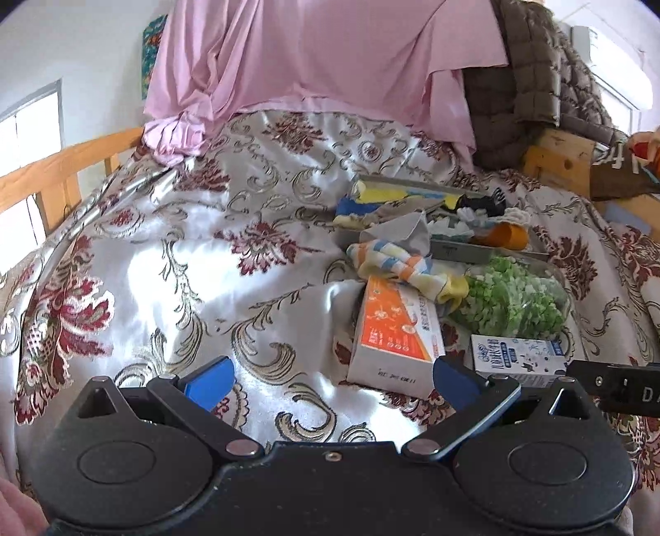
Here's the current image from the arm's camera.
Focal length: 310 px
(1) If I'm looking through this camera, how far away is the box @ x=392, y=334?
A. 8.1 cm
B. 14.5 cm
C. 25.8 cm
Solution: C
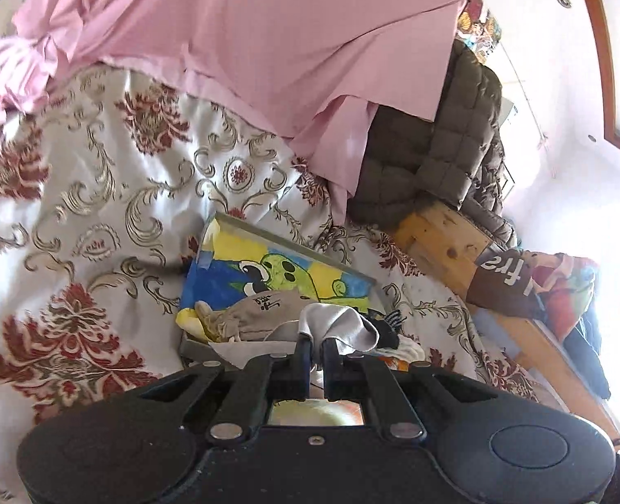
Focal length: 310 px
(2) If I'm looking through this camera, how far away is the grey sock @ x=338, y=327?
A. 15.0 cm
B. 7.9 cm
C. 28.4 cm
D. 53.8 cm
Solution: A
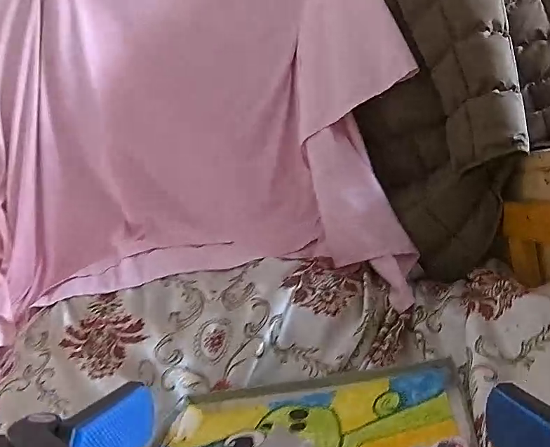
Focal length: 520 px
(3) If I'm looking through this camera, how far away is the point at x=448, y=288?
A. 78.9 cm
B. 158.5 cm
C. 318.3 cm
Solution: A
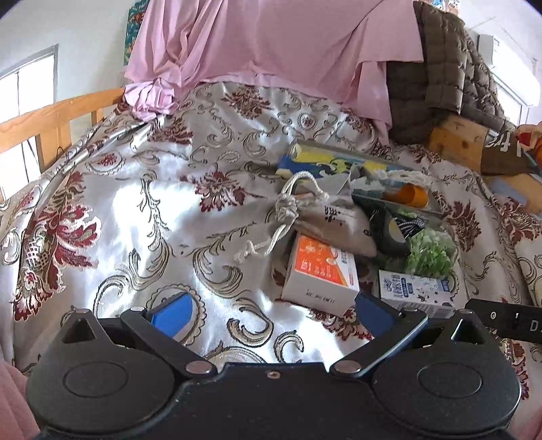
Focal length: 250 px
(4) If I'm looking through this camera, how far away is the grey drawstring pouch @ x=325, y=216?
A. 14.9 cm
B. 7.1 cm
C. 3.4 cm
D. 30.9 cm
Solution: D
